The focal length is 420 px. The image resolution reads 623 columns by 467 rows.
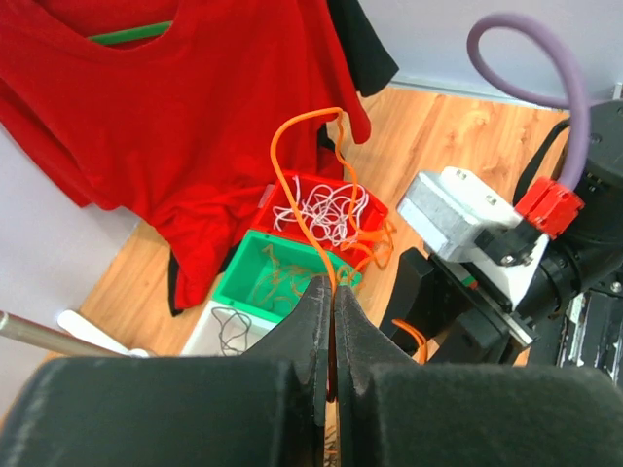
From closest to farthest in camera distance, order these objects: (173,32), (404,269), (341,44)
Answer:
(404,269) < (173,32) < (341,44)

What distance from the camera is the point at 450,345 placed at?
0.734 feet

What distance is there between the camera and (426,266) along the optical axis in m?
0.237

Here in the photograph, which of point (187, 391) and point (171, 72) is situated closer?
point (187, 391)

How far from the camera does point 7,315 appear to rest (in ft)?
1.467

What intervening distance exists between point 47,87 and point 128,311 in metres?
0.365

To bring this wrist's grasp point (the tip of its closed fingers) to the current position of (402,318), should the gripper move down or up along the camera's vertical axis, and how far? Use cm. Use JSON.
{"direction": "down", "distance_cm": 3.3}

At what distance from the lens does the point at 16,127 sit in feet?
1.886

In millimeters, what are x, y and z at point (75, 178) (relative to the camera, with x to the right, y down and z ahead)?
(-353, -82, 646)

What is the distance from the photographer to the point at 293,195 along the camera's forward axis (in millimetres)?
703

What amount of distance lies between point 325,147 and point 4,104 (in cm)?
47.2

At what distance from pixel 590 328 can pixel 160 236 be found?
0.710 meters

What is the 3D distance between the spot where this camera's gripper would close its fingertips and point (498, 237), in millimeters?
76

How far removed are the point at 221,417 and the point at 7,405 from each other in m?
0.850

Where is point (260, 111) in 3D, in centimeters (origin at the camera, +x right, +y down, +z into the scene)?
(-7.5, -18.0, 62.7)

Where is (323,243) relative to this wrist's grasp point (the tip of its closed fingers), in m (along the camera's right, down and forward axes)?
(0.013, -0.004, 0.526)

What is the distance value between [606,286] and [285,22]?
0.544m

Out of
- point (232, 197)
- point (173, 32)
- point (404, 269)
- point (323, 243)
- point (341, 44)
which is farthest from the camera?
point (232, 197)

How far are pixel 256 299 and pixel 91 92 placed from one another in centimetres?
36.8

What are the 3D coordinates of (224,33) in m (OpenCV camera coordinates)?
(-0.106, -0.244, 0.520)

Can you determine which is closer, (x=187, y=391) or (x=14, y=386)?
(x=187, y=391)

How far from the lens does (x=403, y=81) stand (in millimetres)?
909

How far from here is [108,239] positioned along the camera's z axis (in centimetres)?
77.5

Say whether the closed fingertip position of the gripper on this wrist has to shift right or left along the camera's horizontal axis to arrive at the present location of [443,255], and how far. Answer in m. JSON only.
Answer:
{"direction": "right", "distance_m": 0.050}

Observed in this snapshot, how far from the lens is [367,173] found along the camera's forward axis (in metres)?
0.752

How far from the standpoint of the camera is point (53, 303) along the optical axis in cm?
71.1
